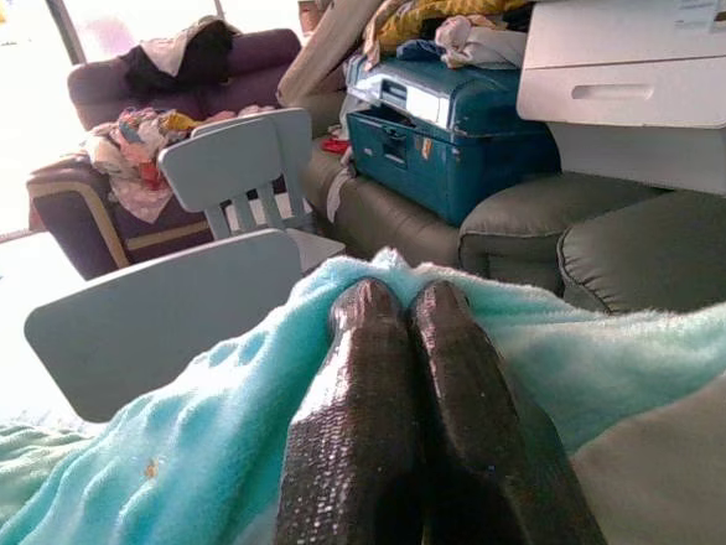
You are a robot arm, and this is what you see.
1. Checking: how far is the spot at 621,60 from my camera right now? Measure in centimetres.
Maybe 75.7 cm.
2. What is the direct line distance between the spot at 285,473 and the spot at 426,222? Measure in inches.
My estimate is 42.8 in.
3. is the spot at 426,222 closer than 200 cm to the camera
Yes.
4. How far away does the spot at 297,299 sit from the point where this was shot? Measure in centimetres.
The spot at 297,299 sits about 10.6 cm away.
